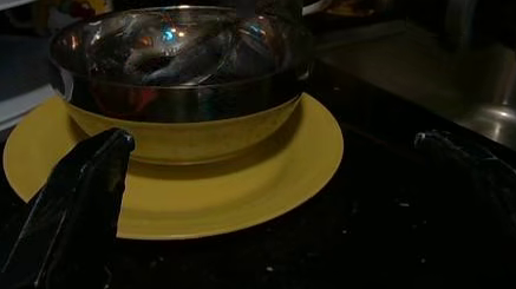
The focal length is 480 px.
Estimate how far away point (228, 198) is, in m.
0.274
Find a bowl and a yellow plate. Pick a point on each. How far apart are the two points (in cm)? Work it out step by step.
Bowl: pixel (203, 111), depth ≈ 25.1 cm
Yellow plate: pixel (171, 202), depth ≈ 27.2 cm
Offset in the image plane ≈ 5.6 cm
Depth offset = 27.2 − 25.1 = 2.1 cm
Total distance = √(offset in the image plane² + depth offset²) = √(5.6² + 2.1²) = 6.0 cm
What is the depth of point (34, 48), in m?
0.463
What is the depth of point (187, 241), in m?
0.247
